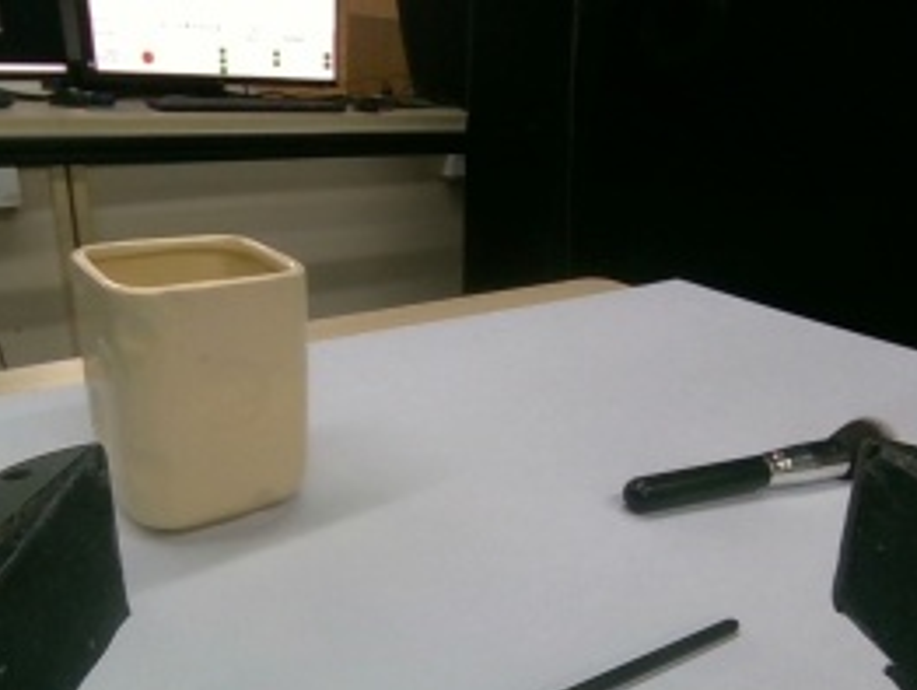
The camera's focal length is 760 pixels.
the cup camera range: 28.1 centimeters
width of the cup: 9.2 centimeters
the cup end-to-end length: 13.1 centimeters
